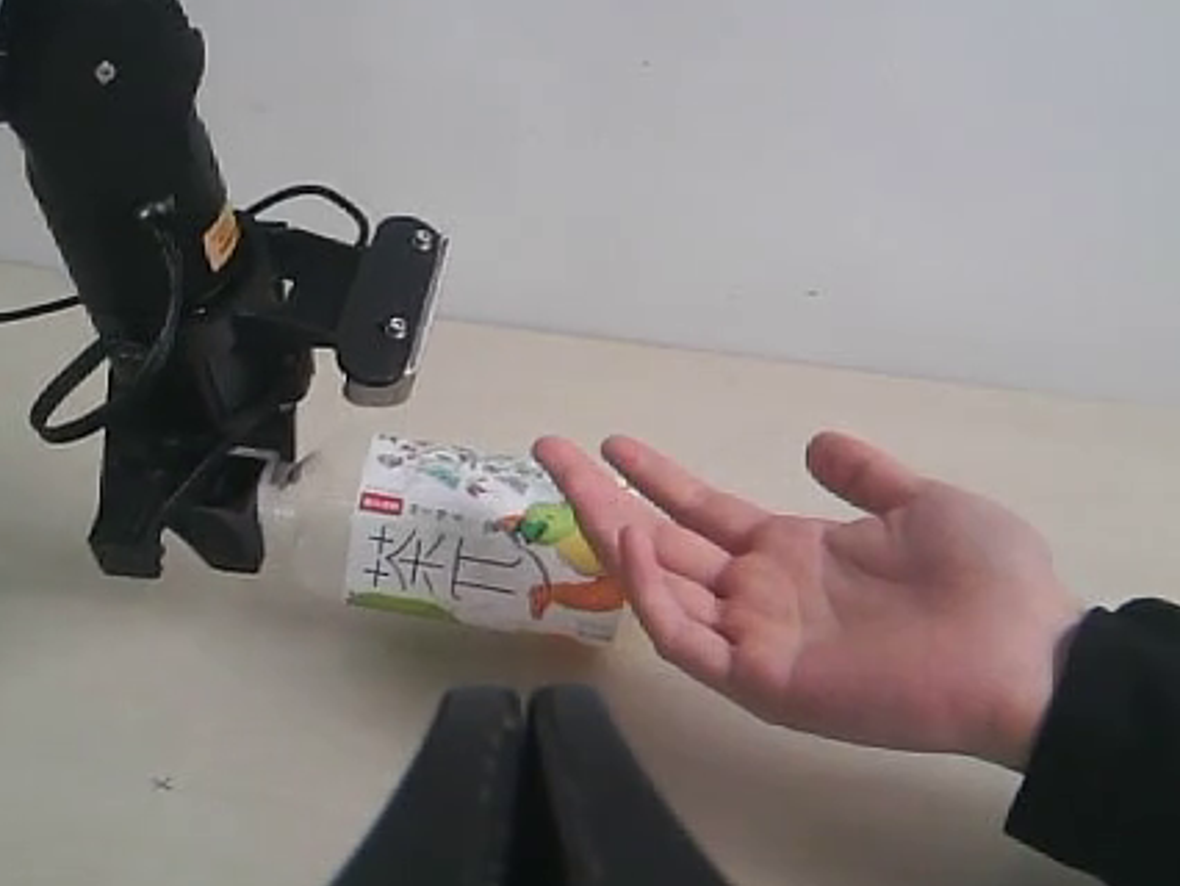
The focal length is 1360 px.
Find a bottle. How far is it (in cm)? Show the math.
Position in the image: (405, 527)
Edges: (431, 616), (460, 447)
Span in the image = sqrt((460 - 431)^2 + (616 - 447)^2) = 171 px
True span: about 6.5 cm
Distance = focal length * true span / span in the image = 1360 * 6.5 / 171 = 51.7 cm
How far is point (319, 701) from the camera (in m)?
0.54
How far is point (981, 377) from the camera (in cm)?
72.7
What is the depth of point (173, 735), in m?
0.53
